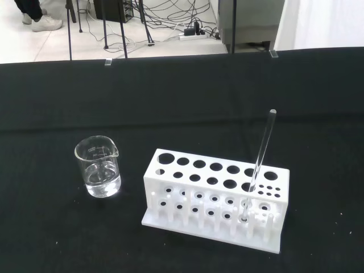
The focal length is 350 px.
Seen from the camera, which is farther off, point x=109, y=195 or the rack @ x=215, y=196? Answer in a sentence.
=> Looking at point x=109, y=195 and the rack @ x=215, y=196, the one further back is point x=109, y=195.
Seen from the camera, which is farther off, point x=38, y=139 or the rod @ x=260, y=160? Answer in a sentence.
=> Looking at point x=38, y=139 and the rod @ x=260, y=160, the one further back is point x=38, y=139.
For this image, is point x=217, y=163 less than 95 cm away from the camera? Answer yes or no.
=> yes
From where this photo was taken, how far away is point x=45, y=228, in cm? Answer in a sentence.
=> Seen from the camera, point x=45, y=228 lies at a depth of 59.7 cm.
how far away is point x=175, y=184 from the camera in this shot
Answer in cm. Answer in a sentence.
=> From where the picture was taken, point x=175, y=184 is about 55.3 cm away.
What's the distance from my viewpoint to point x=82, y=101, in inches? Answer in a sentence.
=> The distance from the camera to point x=82, y=101 is 34.9 in.
